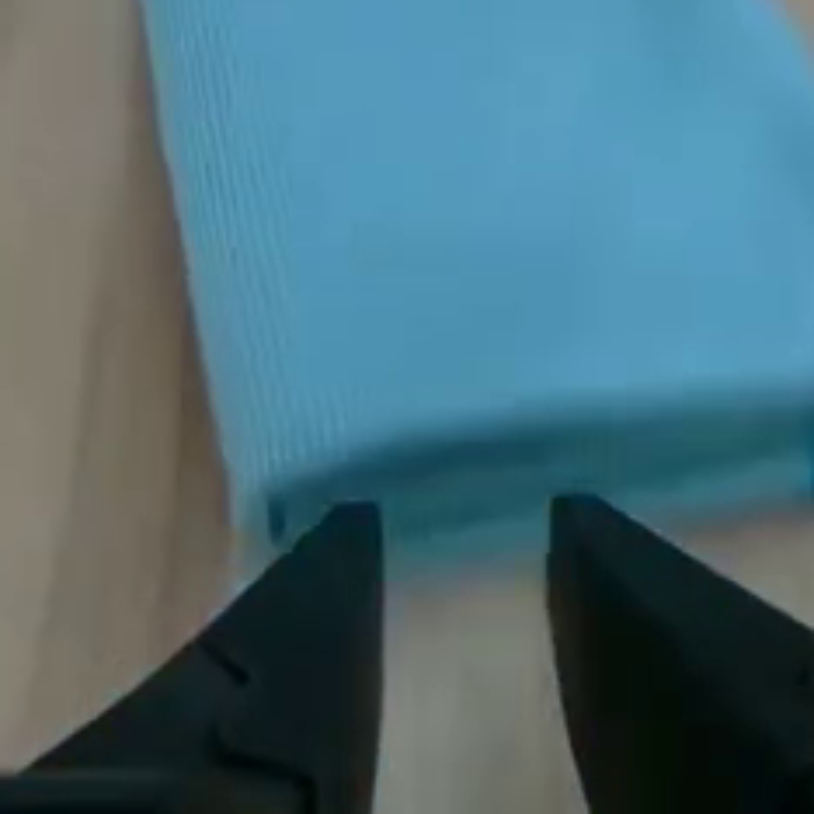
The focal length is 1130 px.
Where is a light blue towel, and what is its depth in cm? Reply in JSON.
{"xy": [568, 276], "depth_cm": 13.6}
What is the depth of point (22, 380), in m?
0.148
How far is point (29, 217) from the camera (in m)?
0.163
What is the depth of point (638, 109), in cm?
15.4
